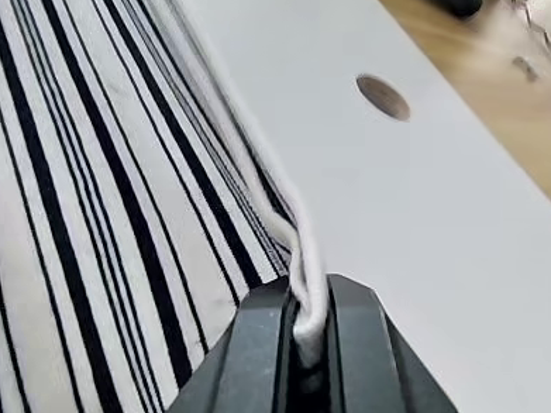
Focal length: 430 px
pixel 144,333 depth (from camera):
0.123 m
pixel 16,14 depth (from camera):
0.195 m
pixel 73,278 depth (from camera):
0.127 m
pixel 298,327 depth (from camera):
0.074 m
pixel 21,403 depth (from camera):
0.102 m
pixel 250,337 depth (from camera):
0.069 m
